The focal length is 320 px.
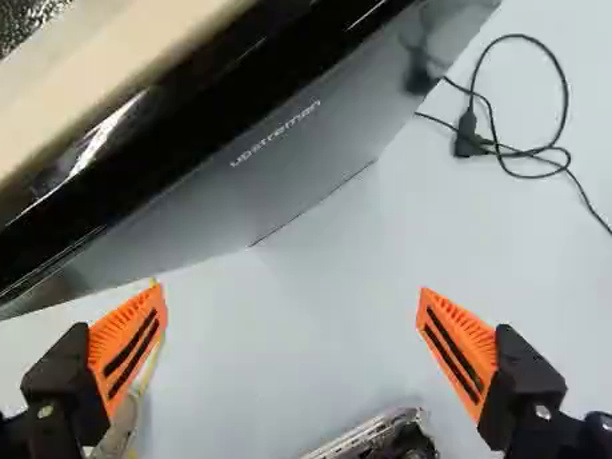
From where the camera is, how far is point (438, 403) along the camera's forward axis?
0.925m

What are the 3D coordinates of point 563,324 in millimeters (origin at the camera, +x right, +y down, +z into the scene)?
(717, 267, 919)

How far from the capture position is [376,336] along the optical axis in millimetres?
934

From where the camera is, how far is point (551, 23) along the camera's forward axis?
36.10 inches

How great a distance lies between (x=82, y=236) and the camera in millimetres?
179

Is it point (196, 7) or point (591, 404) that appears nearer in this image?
point (196, 7)

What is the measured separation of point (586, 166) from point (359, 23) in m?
1.065

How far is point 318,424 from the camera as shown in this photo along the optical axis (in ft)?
3.077

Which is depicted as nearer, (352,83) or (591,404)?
(352,83)

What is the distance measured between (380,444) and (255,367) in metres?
0.392

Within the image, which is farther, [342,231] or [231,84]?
[342,231]

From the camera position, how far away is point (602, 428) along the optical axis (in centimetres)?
10.0

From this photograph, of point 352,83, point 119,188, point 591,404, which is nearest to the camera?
point 119,188

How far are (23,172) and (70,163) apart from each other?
2.5 cm

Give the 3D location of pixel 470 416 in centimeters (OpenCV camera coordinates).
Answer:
(45.9, 52.7, 91.7)

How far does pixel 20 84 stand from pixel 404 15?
20.8 cm

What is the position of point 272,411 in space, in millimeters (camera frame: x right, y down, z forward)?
(-100, 541, 944)

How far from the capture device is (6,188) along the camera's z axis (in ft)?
0.506

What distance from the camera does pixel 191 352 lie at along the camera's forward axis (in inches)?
37.47

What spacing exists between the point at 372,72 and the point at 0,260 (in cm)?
26.2

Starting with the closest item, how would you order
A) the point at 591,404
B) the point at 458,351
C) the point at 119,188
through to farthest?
the point at 458,351, the point at 119,188, the point at 591,404

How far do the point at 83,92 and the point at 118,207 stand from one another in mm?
61

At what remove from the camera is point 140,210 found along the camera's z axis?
0.186 meters
